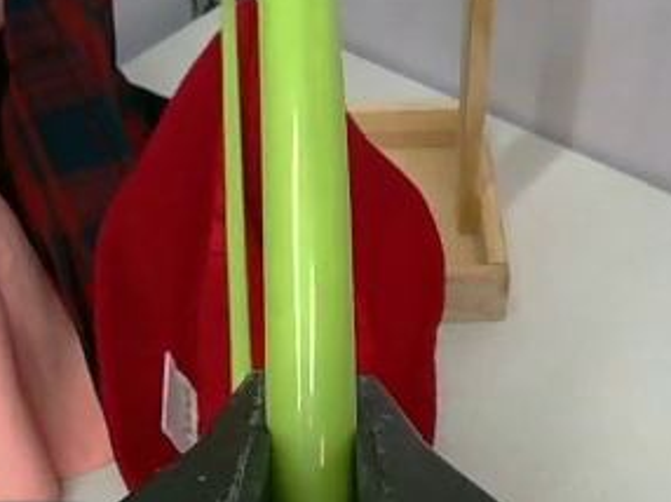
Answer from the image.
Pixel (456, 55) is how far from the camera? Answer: 97.8 centimetres
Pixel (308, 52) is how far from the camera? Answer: 12.5 centimetres
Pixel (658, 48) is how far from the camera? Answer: 80.8 centimetres
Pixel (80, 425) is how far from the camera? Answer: 64.1 centimetres
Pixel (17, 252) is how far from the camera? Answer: 55.6 centimetres
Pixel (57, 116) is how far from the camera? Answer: 52.3 centimetres
